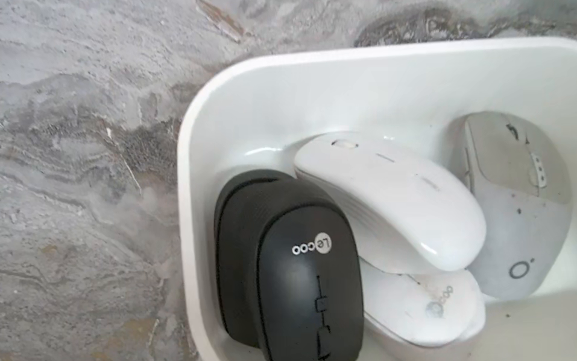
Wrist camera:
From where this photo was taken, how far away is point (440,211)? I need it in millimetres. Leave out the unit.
209
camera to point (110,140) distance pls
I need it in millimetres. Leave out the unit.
257
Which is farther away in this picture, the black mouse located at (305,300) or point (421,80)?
point (421,80)
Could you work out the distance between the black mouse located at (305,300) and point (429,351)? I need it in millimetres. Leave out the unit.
75
